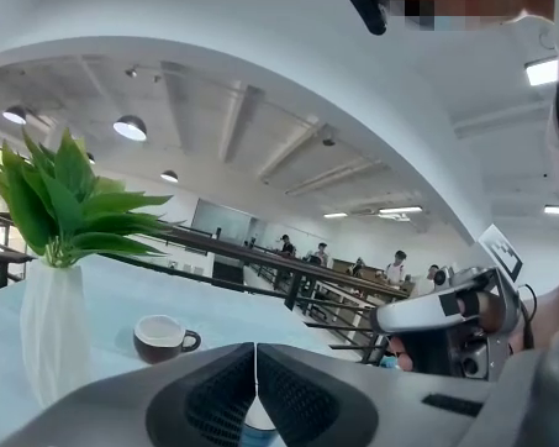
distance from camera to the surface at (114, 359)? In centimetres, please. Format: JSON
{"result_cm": 20.3}
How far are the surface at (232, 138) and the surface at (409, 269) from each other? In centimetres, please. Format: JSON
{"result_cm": 573.0}
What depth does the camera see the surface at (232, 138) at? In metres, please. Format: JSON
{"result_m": 4.689}
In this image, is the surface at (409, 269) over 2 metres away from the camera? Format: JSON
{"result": true}
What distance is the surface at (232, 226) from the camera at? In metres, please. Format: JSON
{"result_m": 5.675}
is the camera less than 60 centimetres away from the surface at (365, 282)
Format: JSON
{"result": false}
